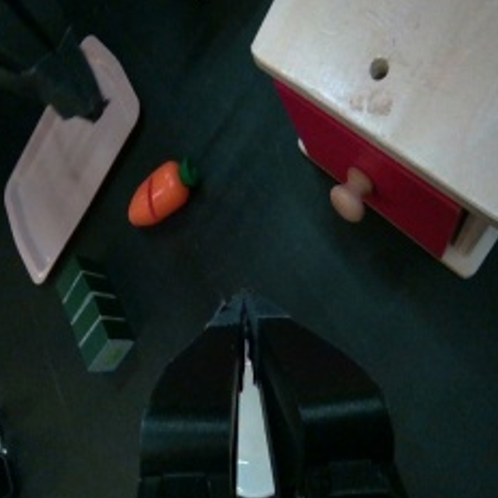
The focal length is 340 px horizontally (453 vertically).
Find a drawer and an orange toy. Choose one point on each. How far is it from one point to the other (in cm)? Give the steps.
Drawer: pixel (393, 93), depth ≈ 16.1 cm
Orange toy: pixel (157, 194), depth ≈ 33.5 cm
Gap in the image plane ≈ 15.1 cm
Depth gap = 33.5 - 16.1 = 17.4 cm
Straight-line distance = √(gap in the image plane² + depth gap²) = √(15.1² + 17.4²) = 23.0 cm
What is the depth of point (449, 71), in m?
0.151
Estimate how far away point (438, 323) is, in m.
0.235
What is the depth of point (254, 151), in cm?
32.8
